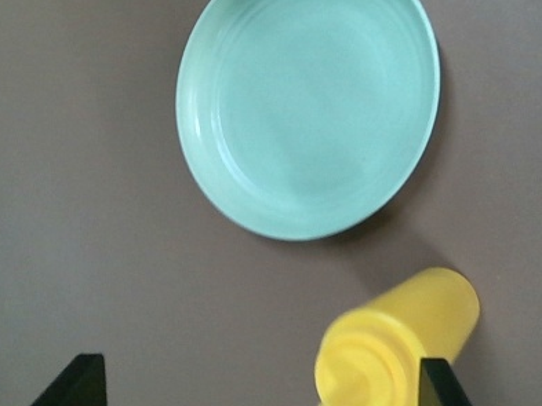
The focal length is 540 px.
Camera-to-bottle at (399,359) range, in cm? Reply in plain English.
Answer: About 20.2 centimeters.
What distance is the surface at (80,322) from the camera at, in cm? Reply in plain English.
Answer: I'd say 50.3 centimeters.
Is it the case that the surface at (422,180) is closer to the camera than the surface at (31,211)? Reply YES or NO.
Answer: YES
